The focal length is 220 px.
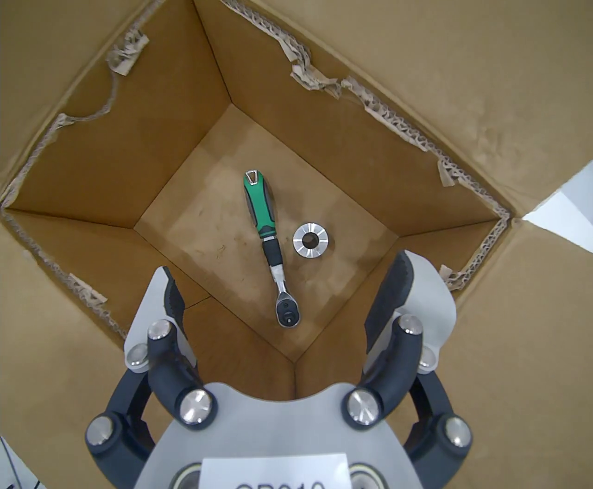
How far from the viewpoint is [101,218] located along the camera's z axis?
242 mm

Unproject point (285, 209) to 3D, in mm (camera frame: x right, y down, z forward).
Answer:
(-9, -42, 300)

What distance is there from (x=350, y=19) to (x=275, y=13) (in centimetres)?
5.0

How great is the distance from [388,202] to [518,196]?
11.1 cm

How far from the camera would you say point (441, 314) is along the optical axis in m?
0.08

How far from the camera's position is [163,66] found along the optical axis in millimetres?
186

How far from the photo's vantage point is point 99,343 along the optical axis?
0.464 feet

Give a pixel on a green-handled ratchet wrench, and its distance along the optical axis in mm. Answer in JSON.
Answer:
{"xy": [266, 231], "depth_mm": 281}

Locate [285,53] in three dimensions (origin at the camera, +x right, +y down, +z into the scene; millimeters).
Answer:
(-4, -132, 150)

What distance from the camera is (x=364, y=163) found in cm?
20.8

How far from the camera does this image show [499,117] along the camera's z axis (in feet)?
0.41

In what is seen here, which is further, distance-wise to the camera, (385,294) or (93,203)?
(93,203)

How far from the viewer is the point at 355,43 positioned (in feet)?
0.44

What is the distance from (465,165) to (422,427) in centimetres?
14.8

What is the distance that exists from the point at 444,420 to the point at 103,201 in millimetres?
313

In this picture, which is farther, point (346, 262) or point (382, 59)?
point (346, 262)

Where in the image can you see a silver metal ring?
[310, 240]

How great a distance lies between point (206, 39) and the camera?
0.652 ft

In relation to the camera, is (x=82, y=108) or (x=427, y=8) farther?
(x=82, y=108)
